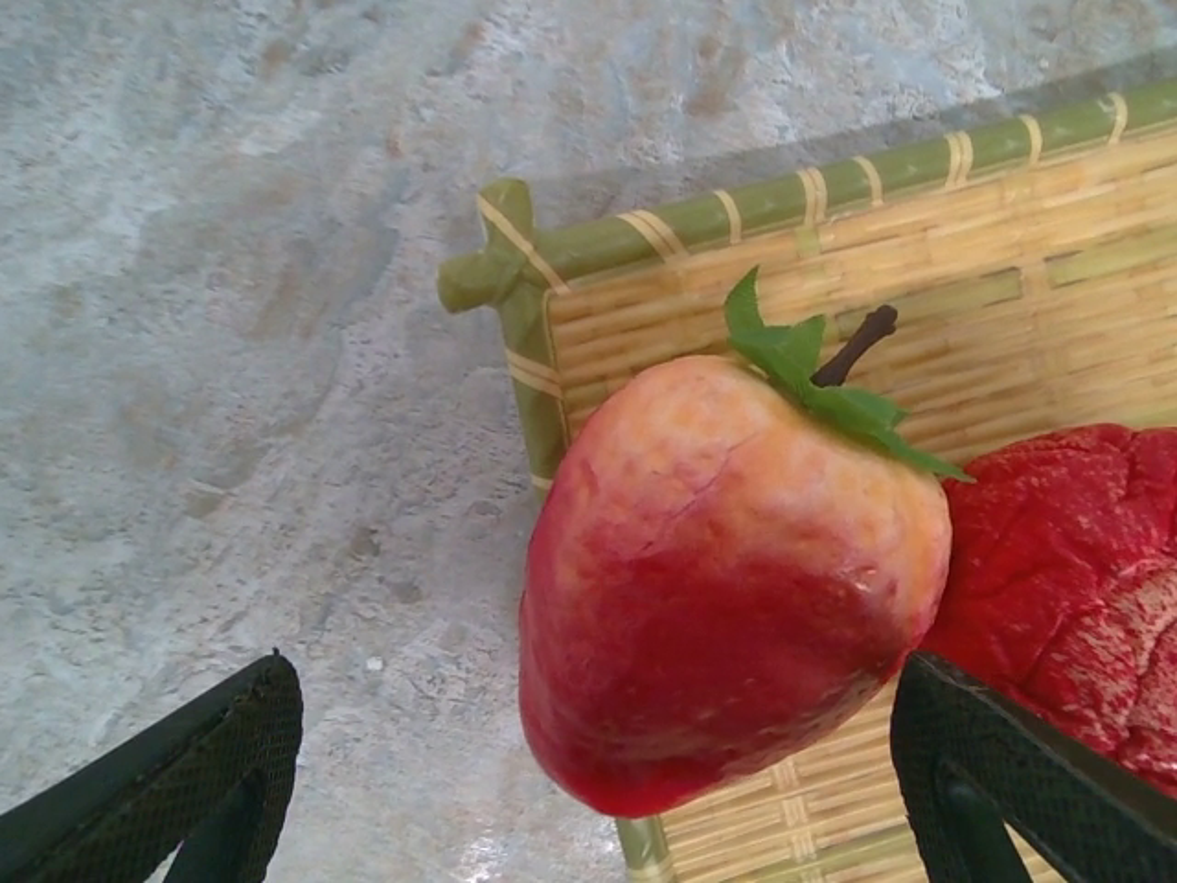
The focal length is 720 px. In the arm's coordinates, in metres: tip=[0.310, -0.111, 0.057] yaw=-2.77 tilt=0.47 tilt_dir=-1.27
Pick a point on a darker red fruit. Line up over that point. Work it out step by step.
Darker red fruit: at (1085, 571)
Where the gripper would land: (596, 691)
Error right in the picture ≈ 0.061 m
Error up in the picture ≈ 0.017 m
Picture right, in the arm's axes = (cos(yaw), sin(yaw)) = (cos(-2.77), sin(-2.77)) = (-0.932, -0.363)
Picture up, in the arm's axes = (-sin(yaw), cos(yaw)) = (0.363, -0.932)
Move = error right × picture right + error up × picture up = 0.061 × (-0.932, -0.363) + 0.017 × (0.363, -0.932) = (-0.051, -0.038) m
New position = tip + move = (0.310, -0.111) + (-0.051, -0.038) = (0.259, -0.149) m
Length of the move = √((-0.051)² + (-0.038)²) = 0.064 m
Lined up already (within 0.02 m)? 0.064 ≥ 0.02, so no
